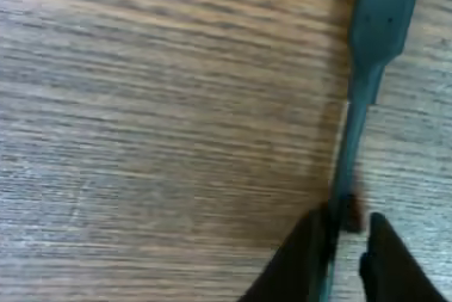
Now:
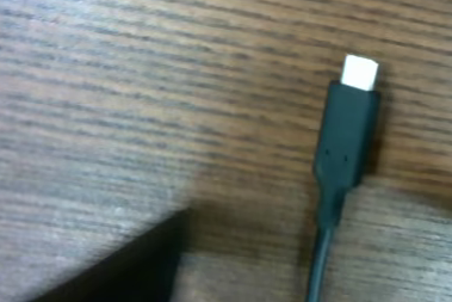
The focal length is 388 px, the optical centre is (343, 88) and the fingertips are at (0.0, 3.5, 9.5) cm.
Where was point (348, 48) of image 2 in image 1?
out of view
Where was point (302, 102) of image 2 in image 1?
out of view
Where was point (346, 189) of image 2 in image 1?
[388, 55]
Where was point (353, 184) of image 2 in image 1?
[398, 49]
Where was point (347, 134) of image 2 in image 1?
out of view
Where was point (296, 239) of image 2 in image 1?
[318, 128]
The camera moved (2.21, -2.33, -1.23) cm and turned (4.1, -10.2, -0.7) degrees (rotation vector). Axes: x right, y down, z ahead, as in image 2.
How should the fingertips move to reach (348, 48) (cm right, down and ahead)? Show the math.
In image 1: out of view, so can't triangulate
Depth ≈ 9.0 cm
Right of the camera = (x - centre x) × depth / focal length = (348 - 343) × 9.0 / 388 = 0.1 cm
Down from the camera = (y - centre y) × depth / focal length = (48 - 88) × 9.0 / 388 = -0.9 cm
Offset = (right, down, depth) - fingertips = (0.1, -0.9, 9.0) - (0.0, 3.5, 9.5) = (0.1, -4.4, -0.5) cm
Is that point where the fingertips would close? no
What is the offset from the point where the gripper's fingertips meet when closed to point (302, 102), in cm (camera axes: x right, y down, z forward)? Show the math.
In image 1: out of view, so can't triangulate
Depth ≈ 9.2 cm
Right of the camera = (x - centre x) × depth / focal length = (302 - 343) × 9.2 / 388 = -1.0 cm
Down from the camera = (y - centre y) × depth / focal length = (102 - 88) × 9.2 / 388 = 0.3 cm
Offset = (right, down, depth) - fingertips = (-1.0, 0.3, 9.2) - (0.0, 3.5, 9.5) = (-1.0, -3.2, -0.3) cm
Is that point where the fingertips would close? no
